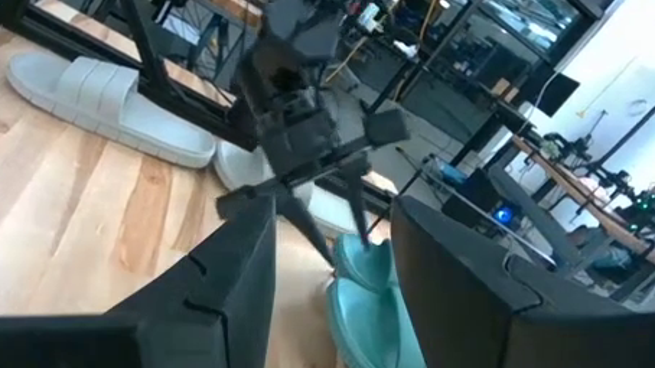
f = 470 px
Judging by the image, how wide do you think the skewed grey slide seen at (82, 91) is?
A) 5.6 cm B) 8.4 cm
-> B
What's the distance to the skewed grey slide seen at (82, 91) from the camera position?
A) 86.1 cm B) 52.9 cm
-> B
How long is the skewed grey slide seen at (82, 91), as best you can tell?
A) 49.4 cm B) 25.8 cm
-> B
